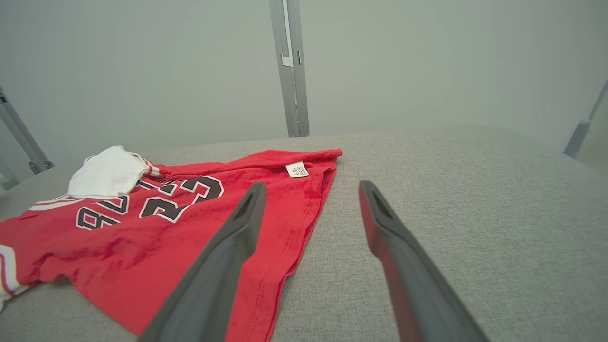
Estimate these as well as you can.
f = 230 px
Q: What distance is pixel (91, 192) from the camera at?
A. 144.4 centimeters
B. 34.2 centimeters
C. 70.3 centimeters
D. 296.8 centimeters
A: B
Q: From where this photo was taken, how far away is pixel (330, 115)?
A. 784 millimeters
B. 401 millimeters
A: A
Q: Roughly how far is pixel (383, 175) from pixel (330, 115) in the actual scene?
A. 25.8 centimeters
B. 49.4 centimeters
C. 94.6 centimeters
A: B
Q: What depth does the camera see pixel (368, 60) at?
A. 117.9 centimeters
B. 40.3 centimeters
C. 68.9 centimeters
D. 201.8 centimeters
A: C
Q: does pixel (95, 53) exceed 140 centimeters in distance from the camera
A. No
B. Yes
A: A
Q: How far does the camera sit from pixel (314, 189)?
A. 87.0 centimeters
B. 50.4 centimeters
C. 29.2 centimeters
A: C
